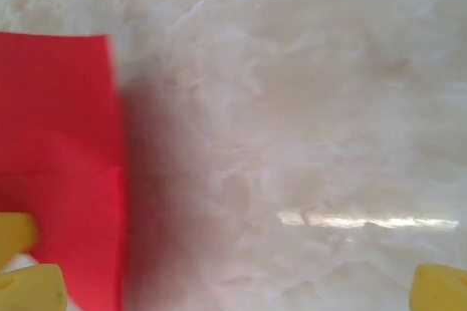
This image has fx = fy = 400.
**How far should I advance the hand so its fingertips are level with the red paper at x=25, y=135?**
about 5in

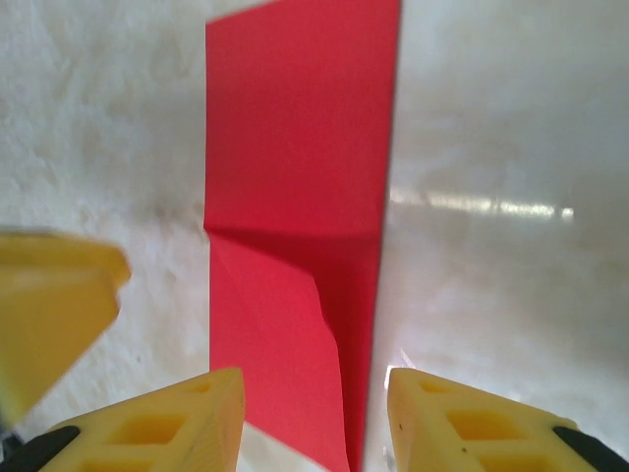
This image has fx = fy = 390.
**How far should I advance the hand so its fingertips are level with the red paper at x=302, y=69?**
about 4in

